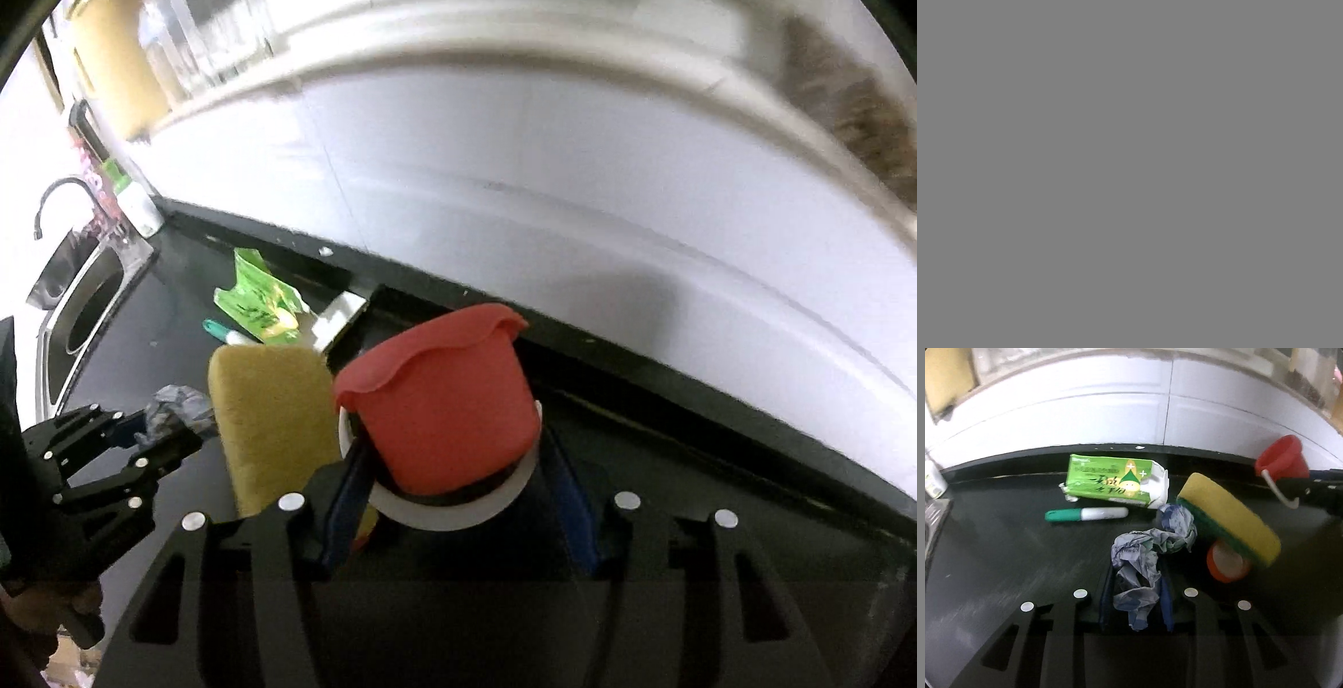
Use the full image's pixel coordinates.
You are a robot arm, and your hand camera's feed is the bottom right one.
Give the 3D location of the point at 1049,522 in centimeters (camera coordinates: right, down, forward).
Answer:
(-10.6, 0.6, 20.3)

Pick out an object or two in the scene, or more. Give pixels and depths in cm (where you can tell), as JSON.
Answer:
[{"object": "orange-rimmed lid", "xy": [1228, 565], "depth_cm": 16.1}, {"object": "green-capped marker", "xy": [1087, 514], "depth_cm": 19.6}, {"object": "white tiled wall", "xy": [1103, 415], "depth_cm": 19.0}, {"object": "black counter", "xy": [1003, 559], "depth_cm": 17.2}, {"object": "torn green box", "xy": [1110, 481], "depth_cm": 20.1}, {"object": "yellow-and-green sponge", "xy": [1228, 513]}]

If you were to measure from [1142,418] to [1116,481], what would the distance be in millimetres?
86

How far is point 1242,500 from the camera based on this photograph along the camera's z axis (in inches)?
8.87

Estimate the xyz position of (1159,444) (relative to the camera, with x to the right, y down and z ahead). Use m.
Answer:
(0.035, -0.100, 0.224)

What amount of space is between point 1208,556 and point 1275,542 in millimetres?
74

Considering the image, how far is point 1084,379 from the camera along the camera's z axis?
0.148 m

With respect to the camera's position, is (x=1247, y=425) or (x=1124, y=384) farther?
(x=1247, y=425)

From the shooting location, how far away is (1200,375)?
0.136 meters

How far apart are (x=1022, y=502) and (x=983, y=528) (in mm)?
81

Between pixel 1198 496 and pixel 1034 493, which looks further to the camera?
pixel 1034 493

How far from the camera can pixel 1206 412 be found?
0.577ft

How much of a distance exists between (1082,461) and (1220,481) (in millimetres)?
198

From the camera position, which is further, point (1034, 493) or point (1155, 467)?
point (1034, 493)

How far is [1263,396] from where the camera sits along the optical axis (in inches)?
5.35

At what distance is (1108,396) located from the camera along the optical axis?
16.9cm

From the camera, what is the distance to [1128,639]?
0.135 metres

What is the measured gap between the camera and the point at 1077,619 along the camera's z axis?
0.211 ft
